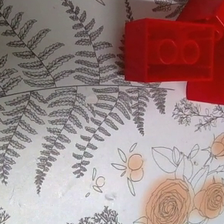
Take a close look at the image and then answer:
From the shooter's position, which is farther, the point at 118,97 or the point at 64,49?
the point at 118,97

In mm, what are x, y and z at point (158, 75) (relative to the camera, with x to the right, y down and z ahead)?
(24, -19, 154)

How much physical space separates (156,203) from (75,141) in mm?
72

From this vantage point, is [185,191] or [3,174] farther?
[185,191]

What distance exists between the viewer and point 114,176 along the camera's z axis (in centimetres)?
17.5

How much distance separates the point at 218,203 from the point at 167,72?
0.390 feet

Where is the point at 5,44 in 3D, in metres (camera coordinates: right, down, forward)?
(-0.049, -0.031, 0.134)

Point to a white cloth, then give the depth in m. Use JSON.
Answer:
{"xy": [5, 94], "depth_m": 0.138}

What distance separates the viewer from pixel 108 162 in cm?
17.2

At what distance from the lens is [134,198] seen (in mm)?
185

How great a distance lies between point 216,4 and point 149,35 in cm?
4.5

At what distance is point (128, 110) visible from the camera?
0.174 m

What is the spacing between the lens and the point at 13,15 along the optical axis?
13.4 centimetres

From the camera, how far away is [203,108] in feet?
0.668

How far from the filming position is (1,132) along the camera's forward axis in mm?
140

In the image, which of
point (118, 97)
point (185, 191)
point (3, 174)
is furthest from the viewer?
point (185, 191)

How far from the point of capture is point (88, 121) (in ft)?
0.531

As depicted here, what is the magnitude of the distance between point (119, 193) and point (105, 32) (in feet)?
0.304
